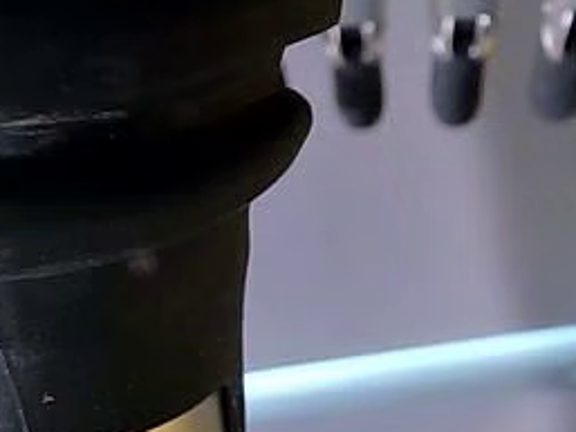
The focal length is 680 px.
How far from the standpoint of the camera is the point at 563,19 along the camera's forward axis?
0.512 feet

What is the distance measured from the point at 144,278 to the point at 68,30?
0.03 metres

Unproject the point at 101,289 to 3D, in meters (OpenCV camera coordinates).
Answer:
(-0.021, 0.008, 0.080)

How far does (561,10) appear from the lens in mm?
155

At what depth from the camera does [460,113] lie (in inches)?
7.57

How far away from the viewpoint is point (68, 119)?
0.06 m

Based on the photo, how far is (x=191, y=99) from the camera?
6.6 centimetres

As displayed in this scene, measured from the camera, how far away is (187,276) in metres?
0.08

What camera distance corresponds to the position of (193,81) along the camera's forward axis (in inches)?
2.53

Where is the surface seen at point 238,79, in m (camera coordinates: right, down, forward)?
(-0.005, -0.014, 0.068)

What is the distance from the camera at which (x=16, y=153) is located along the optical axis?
0.07 m

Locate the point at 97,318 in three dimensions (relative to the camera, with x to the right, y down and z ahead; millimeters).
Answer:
(-22, 12, 82)

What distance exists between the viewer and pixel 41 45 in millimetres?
57
